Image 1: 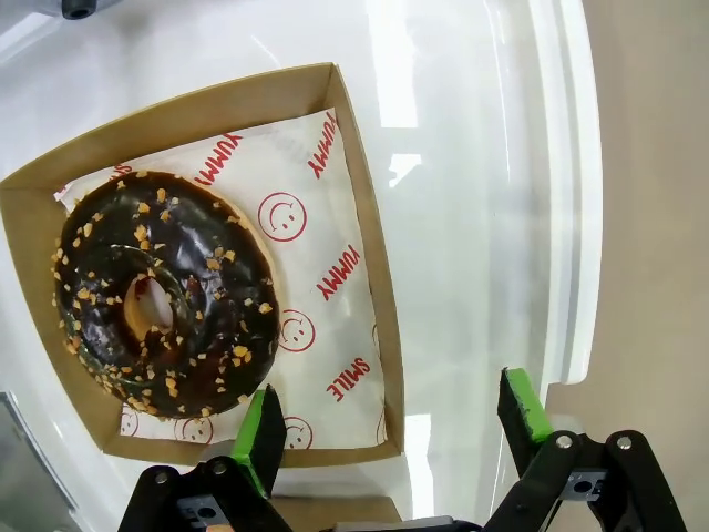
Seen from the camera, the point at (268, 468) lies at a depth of 11.2 centimeters.
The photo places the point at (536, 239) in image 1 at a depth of 12.6 centimeters.
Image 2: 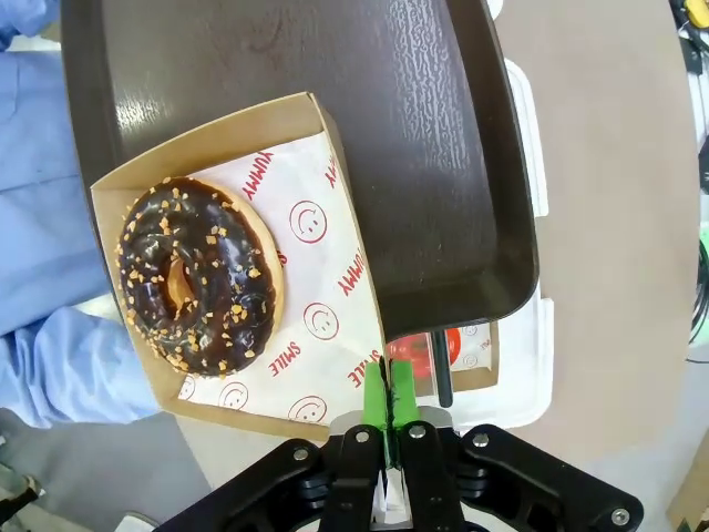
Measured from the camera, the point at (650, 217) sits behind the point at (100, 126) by 16.1 centimeters.
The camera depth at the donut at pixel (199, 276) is 14.8 centimeters.
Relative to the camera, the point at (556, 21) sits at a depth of 35.3 centimeters.
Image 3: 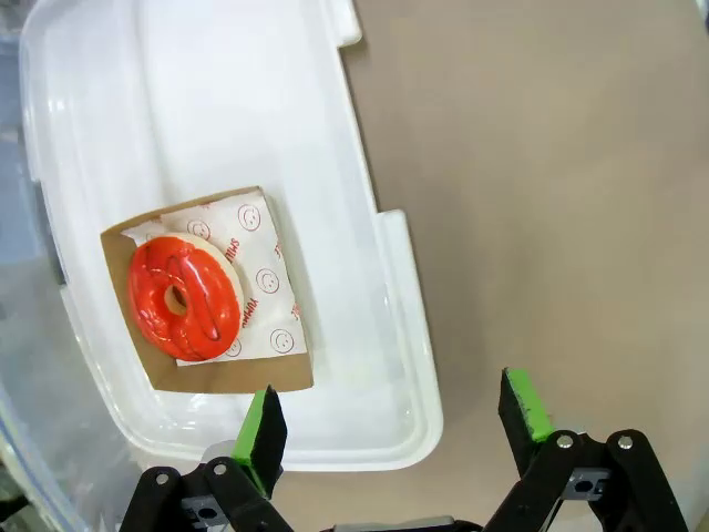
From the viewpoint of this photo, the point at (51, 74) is 26.3 centimeters away.
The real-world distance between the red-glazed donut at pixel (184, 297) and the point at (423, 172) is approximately 17.3 centimeters.
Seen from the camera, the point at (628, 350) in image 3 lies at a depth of 23.4 centimeters.
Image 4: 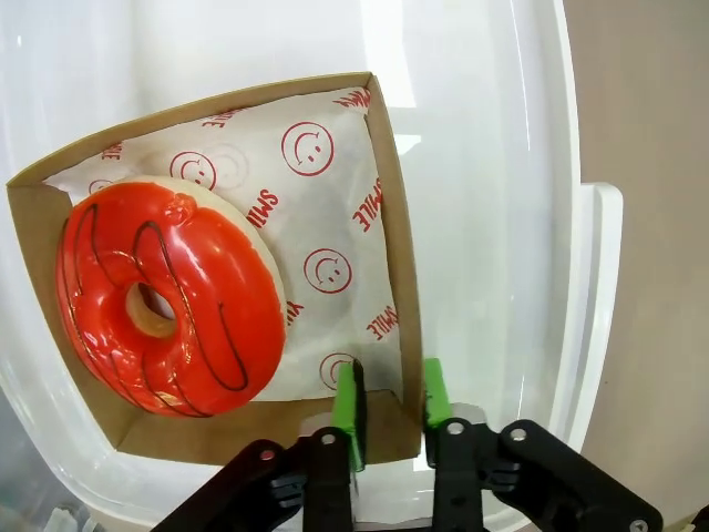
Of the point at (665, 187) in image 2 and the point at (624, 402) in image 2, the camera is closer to the point at (665, 187) in image 2.
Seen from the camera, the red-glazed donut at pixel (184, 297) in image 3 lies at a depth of 25.0 centimeters.
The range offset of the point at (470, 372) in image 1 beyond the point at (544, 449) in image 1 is 6.6 centimeters.
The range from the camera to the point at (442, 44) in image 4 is 11.4 centimeters.
